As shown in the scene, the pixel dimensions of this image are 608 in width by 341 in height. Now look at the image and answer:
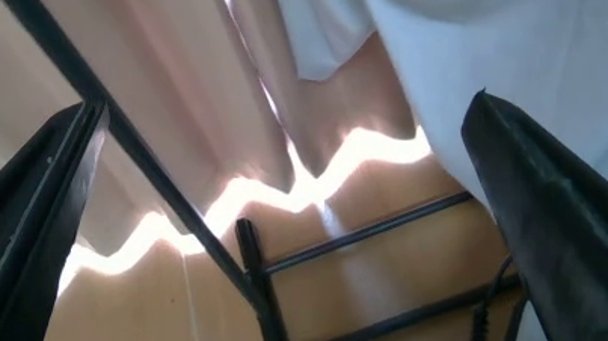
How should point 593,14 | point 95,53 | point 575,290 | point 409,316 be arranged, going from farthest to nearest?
point 409,316, point 95,53, point 593,14, point 575,290

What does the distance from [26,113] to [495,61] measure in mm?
542

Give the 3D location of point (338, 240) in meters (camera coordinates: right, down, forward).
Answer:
(0.058, 0.118, 0.862)

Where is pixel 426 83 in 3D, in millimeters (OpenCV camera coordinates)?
(114, -82, 470)

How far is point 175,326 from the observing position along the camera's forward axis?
0.831 meters

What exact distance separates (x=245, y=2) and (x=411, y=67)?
0.243 m

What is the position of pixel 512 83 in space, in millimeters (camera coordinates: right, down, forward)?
(162, -69, 400)

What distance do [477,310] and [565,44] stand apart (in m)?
0.524

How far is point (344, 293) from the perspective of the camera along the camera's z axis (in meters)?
0.822

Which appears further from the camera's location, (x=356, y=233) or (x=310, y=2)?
(x=356, y=233)

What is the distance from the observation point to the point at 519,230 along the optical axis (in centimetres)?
13.6

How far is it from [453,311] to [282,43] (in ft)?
1.553

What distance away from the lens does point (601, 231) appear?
11.1 centimetres

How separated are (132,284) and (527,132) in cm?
86.5

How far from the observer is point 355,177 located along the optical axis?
3.025 ft

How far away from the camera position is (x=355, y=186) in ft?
2.996

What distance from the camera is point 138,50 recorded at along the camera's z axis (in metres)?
0.578

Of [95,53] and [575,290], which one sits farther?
[95,53]

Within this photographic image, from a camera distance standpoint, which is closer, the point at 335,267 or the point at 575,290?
the point at 575,290

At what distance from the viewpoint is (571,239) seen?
0.378ft

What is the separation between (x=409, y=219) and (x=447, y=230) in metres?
0.061

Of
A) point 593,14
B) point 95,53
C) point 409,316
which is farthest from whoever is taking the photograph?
point 409,316

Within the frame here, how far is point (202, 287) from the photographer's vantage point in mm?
856
